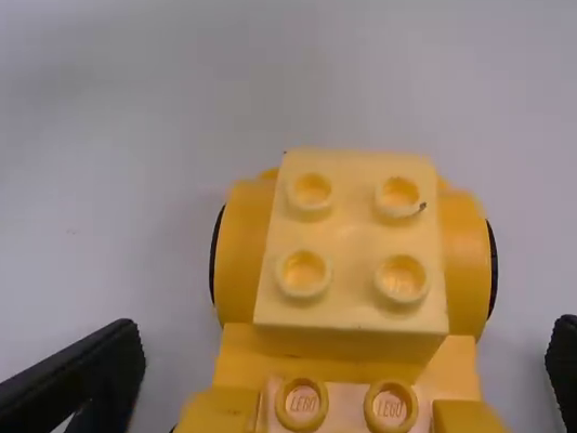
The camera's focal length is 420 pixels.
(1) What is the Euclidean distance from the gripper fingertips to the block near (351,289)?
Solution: Around 1.1 inches
